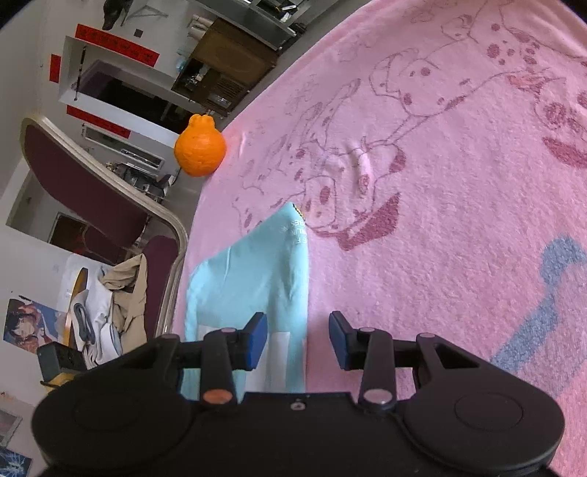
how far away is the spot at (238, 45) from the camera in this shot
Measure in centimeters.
158
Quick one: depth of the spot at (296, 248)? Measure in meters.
0.20
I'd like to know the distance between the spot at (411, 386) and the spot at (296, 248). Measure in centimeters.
13
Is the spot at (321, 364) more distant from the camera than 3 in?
yes
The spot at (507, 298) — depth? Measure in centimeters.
9
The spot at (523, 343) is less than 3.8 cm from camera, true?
no
